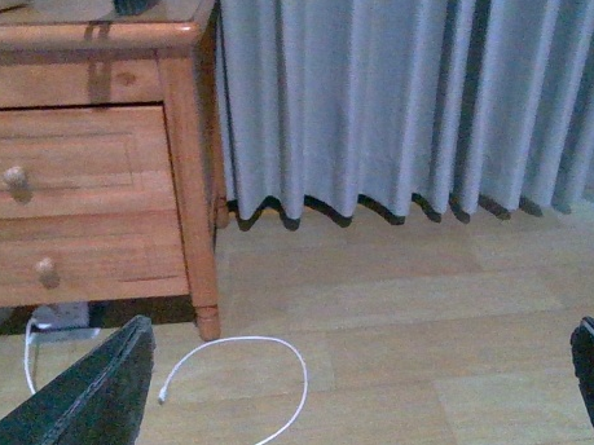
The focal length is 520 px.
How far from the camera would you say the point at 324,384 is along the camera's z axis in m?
0.808

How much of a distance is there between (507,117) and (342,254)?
442mm

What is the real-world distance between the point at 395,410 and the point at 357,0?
684 mm

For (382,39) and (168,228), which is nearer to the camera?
(168,228)

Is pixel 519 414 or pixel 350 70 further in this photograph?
pixel 350 70

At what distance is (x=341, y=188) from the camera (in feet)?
3.588

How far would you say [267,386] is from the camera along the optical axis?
80.3 cm

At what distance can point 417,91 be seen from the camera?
0.981 metres

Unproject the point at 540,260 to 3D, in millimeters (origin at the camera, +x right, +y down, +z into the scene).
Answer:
(515, 81, 1068)

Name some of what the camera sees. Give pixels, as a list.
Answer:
- cable (306, 382)

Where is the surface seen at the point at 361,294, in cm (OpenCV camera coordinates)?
(12.6, 13.9, 100.0)

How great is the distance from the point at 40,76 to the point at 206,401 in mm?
501

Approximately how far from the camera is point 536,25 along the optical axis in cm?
90.6

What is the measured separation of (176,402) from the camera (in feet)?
2.568

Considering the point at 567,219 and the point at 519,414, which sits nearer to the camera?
the point at 519,414

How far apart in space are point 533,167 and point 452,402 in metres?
0.576

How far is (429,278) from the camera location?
103.1 centimetres

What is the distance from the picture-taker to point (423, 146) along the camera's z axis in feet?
3.516
